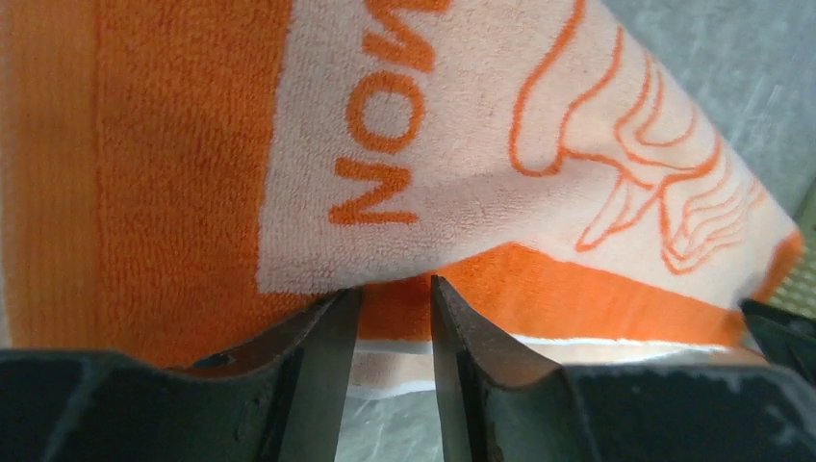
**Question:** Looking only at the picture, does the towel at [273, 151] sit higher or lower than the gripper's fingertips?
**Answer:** higher

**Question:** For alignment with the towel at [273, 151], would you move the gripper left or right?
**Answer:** left

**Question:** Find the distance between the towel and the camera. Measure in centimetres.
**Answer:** 11.4

